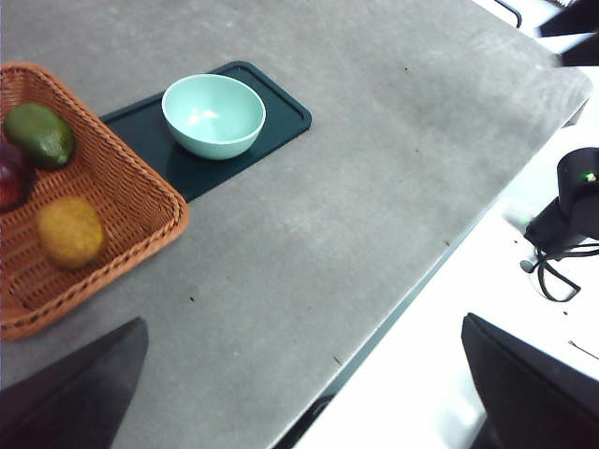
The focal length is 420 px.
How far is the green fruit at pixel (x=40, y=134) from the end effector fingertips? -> about 17.0 inches
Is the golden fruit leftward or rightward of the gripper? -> left
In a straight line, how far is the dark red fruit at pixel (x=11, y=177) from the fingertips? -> about 16.0 inches
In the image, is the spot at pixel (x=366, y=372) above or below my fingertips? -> below
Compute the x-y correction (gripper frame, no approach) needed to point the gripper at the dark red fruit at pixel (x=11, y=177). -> left by 11.1 inches, then down by 1.1 inches
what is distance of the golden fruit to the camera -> about 15.2 inches
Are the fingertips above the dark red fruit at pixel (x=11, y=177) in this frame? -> no
